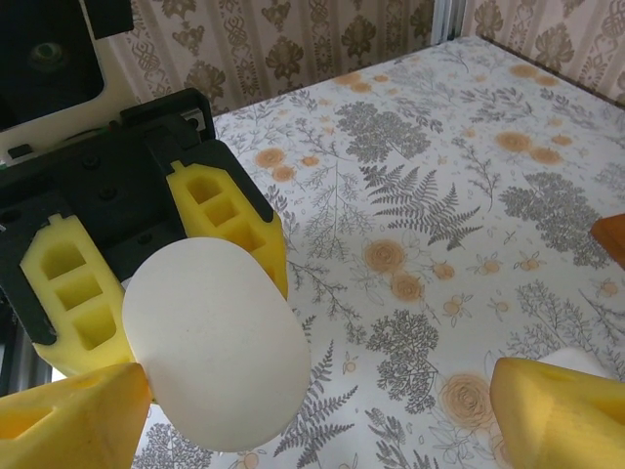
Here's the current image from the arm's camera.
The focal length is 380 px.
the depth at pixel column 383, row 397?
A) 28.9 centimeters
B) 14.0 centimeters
A
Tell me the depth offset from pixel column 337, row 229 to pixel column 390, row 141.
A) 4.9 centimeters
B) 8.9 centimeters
B
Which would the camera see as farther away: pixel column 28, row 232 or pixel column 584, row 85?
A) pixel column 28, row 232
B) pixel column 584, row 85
B
